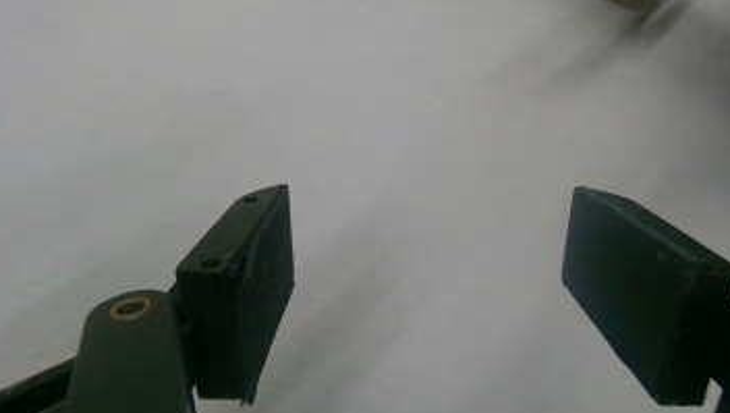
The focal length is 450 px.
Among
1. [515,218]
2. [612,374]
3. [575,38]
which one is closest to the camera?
[612,374]

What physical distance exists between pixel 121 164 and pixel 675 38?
35.0cm

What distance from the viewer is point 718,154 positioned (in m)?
0.248

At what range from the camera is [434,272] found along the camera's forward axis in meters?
0.169

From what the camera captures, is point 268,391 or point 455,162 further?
point 455,162

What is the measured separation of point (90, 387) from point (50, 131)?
14.3cm

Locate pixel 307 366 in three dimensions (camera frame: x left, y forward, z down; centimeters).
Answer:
(1.8, 14.2, 5.1)

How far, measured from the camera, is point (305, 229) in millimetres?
167

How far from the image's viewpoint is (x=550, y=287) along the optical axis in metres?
0.178

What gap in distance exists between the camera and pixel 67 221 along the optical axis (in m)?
0.149

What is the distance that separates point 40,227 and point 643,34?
13.82 inches

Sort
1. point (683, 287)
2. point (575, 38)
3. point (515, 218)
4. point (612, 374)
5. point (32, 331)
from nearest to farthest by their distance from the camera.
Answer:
point (683, 287)
point (32, 331)
point (612, 374)
point (515, 218)
point (575, 38)

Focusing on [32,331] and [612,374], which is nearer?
[32,331]

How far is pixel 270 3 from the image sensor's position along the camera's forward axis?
227 mm

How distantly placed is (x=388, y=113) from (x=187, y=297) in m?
0.151

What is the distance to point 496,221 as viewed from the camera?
18.9 cm

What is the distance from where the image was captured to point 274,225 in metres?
0.092

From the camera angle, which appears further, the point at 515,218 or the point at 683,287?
the point at 515,218

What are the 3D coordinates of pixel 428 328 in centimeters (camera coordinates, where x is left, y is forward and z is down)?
(-2.2, 15.8, 4.3)

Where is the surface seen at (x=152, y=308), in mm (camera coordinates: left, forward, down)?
(33, 71, 16)

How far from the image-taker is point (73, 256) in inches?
5.67

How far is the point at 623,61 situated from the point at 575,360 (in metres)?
0.203

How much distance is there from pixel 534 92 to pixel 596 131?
0.039m
